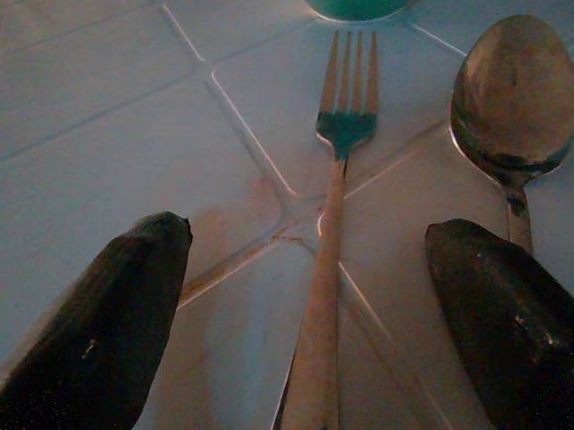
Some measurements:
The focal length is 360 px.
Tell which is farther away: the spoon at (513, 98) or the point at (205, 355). the spoon at (513, 98)
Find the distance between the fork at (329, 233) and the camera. approx. 10.8 centimetres
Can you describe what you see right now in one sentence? A fork and a spoon lie on a pale tiled surface between and beyond my two dark gripper fingers, with part of a teal object at the top edge.
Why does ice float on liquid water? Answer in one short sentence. Ice floats because it is less dense than liquid water.
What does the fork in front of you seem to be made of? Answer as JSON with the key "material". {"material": "metal"}
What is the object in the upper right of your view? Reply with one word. Spoon
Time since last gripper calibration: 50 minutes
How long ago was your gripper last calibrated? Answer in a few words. 50 minutes ago
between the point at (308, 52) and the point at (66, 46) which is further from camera the point at (66, 46)
